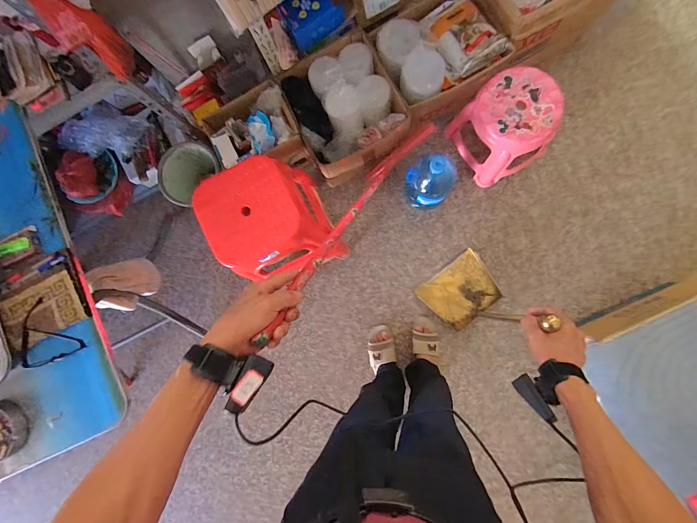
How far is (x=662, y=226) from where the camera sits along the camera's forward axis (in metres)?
1.170

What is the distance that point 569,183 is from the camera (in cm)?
124.6

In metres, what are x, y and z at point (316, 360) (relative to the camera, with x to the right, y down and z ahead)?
(-0.134, 0.410, 1.332)

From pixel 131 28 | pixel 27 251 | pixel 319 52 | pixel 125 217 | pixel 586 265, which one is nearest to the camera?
pixel 27 251

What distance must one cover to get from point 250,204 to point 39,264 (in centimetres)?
45.6

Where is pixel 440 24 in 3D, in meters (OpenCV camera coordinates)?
(0.308, -0.797, 1.085)

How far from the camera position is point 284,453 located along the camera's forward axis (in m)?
1.256

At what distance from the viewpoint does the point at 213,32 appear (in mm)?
1030

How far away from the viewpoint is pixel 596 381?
1071 millimetres

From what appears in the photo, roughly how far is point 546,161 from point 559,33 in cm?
55.6

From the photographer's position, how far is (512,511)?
1.189m

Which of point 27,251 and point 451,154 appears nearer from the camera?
point 27,251

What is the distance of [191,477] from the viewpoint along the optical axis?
1305 mm

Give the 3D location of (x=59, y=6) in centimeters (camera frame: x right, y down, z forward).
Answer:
(-60.4, -53.3, 67.4)

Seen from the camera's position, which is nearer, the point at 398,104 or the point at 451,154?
the point at 398,104

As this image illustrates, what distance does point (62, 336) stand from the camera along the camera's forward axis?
25.94 inches

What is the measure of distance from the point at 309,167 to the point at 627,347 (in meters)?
1.250

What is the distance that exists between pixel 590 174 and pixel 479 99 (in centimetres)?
55.9

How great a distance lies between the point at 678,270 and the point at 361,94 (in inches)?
51.60

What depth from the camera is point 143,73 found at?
3.896ft

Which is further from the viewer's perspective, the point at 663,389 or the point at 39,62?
the point at 663,389

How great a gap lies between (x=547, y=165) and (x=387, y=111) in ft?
2.219

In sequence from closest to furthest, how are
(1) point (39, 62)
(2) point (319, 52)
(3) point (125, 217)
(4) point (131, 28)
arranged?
(1) point (39, 62), (4) point (131, 28), (2) point (319, 52), (3) point (125, 217)
